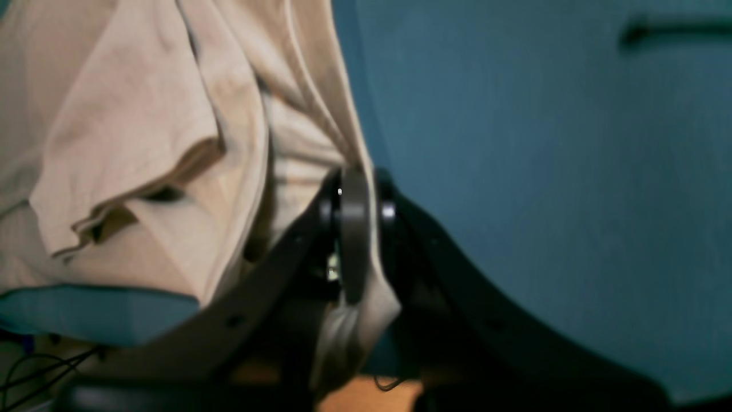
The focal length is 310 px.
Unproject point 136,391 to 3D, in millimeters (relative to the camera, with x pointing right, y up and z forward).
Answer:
(-29, -23, 39)

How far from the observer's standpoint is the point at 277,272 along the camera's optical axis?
2.83 inches

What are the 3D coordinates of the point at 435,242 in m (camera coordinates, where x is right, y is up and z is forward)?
(0.018, -0.009, 0.082)

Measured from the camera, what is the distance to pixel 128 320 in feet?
0.64

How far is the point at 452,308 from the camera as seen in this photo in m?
0.06

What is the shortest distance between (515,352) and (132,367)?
0.197ft

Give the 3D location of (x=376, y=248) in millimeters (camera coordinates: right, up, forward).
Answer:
(3, -13, 96)

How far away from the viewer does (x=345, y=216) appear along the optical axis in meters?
0.09

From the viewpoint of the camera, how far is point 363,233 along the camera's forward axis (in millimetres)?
93

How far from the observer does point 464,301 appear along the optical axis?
62 millimetres

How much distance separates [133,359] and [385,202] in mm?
68

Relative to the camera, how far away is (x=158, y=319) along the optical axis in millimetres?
170

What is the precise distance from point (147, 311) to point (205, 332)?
156 mm

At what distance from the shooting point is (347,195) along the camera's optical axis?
0.306ft

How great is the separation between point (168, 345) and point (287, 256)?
0.101 ft

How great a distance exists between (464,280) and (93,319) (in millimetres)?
262

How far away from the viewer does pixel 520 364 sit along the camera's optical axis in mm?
49
